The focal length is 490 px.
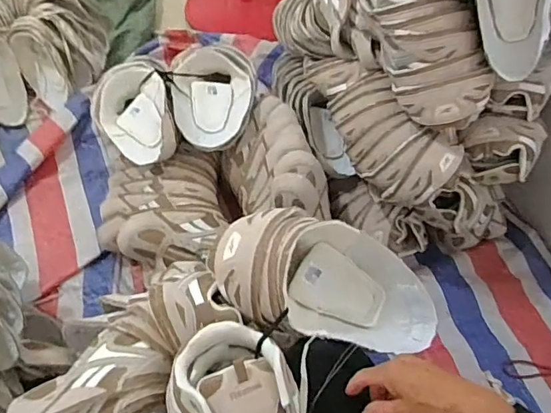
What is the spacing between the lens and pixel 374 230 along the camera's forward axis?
959 millimetres

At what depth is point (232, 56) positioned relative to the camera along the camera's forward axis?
1.08 m

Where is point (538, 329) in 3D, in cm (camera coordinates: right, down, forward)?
(51.0, 23.9, 94.2)

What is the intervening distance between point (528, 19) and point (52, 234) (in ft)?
3.22

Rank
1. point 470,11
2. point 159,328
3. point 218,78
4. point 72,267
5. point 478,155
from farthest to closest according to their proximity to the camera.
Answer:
point 218,78 → point 72,267 → point 478,155 → point 470,11 → point 159,328

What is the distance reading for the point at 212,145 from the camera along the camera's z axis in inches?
40.31

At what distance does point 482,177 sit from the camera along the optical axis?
0.91 metres

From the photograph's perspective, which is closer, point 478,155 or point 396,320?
point 396,320

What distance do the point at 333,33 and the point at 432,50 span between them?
0.25 metres

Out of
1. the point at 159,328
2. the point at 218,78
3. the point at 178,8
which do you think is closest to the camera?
the point at 159,328

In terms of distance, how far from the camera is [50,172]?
1.14m

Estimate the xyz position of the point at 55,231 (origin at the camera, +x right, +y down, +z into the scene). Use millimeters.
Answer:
(-473, 55, 1063)

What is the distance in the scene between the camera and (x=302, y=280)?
25.32 inches

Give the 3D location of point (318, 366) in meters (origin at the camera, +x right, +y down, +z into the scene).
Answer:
(0.048, 0.180, 0.545)

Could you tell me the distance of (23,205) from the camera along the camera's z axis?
1.08 metres

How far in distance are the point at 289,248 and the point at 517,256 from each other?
68.6 centimetres

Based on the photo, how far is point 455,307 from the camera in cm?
96.6

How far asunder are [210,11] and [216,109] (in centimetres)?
63.4

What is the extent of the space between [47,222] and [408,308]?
2.594 feet

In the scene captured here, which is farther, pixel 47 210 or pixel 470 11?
pixel 47 210

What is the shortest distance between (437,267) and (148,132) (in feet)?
2.19

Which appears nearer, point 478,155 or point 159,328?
point 159,328

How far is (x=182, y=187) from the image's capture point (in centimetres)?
97.1
